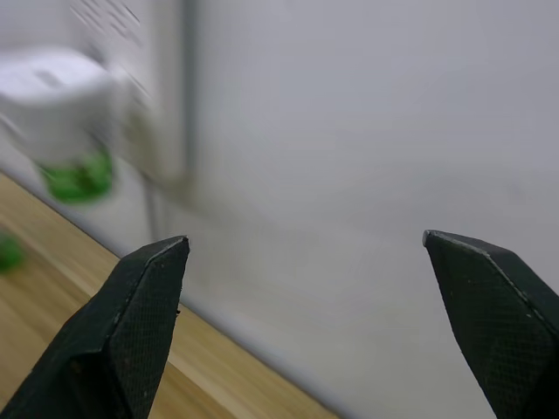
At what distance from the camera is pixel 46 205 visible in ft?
1.494

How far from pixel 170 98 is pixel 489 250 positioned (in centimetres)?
20.1

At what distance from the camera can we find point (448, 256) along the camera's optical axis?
92 mm

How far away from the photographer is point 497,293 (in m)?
0.071

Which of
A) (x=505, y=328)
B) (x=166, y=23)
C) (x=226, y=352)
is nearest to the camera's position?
(x=505, y=328)

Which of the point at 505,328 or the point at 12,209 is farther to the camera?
the point at 12,209

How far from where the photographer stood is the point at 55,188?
208 mm

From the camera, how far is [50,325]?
0.326 metres

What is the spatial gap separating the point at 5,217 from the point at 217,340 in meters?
0.321

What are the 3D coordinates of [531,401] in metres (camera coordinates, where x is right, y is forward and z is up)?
(0.045, 0.061, -0.034)

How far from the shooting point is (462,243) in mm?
87

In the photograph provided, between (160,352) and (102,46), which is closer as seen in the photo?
(160,352)

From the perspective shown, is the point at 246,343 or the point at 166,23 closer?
the point at 166,23

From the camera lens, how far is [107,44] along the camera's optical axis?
22.3cm

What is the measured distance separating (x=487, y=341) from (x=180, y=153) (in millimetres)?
218

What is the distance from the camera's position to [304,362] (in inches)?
13.17

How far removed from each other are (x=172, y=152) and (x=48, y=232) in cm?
27.7

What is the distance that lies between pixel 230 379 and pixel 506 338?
0.973ft

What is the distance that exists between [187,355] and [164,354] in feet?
0.901

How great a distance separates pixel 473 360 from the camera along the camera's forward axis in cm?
7.9

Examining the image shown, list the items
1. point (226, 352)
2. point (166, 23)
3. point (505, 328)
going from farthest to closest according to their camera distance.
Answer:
point (226, 352), point (166, 23), point (505, 328)

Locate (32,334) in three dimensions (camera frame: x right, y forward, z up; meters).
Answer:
(-0.233, 0.317, -0.117)

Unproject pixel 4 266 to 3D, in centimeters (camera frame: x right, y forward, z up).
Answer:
(-30.0, 36.7, -6.1)
